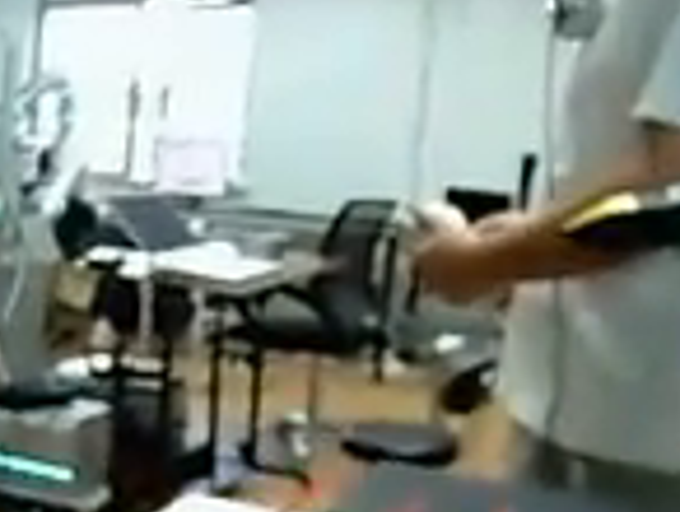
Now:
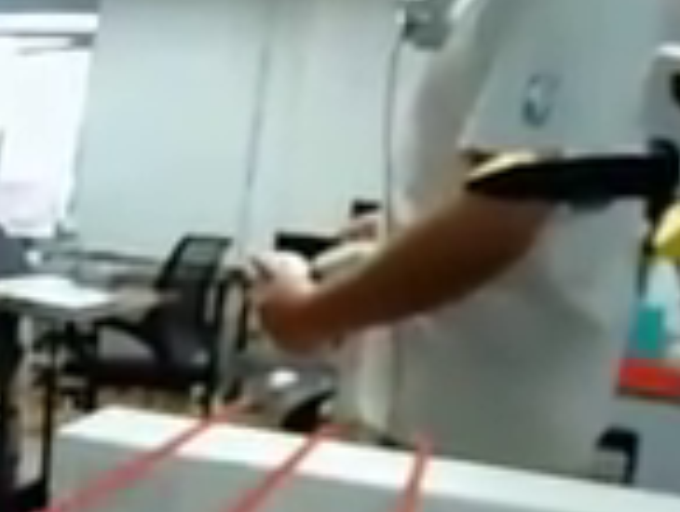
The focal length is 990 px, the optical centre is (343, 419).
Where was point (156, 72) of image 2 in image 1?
[319, 26]
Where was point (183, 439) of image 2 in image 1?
out of view
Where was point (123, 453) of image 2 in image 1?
out of view
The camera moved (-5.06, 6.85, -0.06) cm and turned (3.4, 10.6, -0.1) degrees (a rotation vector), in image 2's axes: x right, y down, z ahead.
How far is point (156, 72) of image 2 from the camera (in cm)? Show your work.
Same point in image 1: (319, 26)
Lens distortion: too large to triangulate
Estimated depth ≈ 500.6 cm
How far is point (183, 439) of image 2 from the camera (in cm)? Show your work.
Same point in image 1: out of view, so can't triangulate
Estimated depth ≈ 40.0 cm
